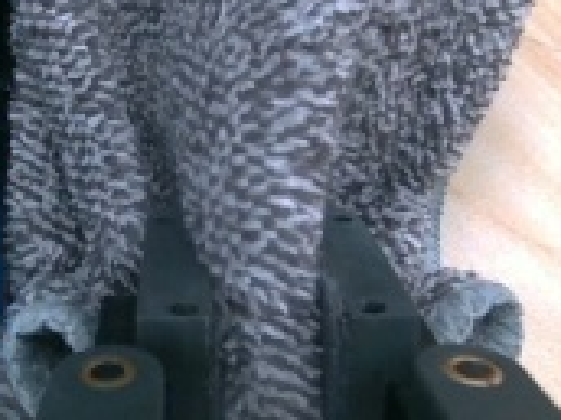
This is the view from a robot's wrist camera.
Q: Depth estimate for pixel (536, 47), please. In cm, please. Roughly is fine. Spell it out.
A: Fourteen centimetres
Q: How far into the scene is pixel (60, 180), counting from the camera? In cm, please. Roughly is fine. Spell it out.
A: Nine centimetres
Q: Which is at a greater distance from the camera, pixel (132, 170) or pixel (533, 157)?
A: Pixel (533, 157)
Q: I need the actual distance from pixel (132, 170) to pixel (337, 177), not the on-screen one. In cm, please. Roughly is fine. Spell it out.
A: Three centimetres
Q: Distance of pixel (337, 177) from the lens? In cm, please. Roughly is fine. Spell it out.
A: Nine centimetres
